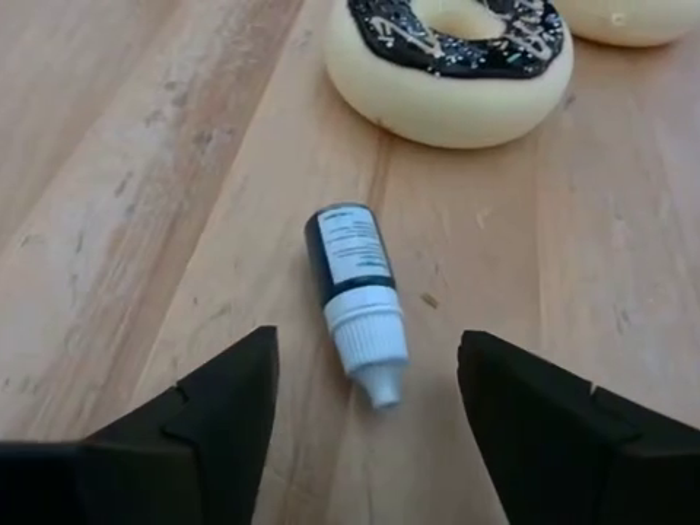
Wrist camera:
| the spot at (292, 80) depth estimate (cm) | 17 |
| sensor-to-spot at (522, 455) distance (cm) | 8 |
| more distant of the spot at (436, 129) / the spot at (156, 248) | spot at (436, 129) |
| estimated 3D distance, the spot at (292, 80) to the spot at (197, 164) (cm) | 5 |
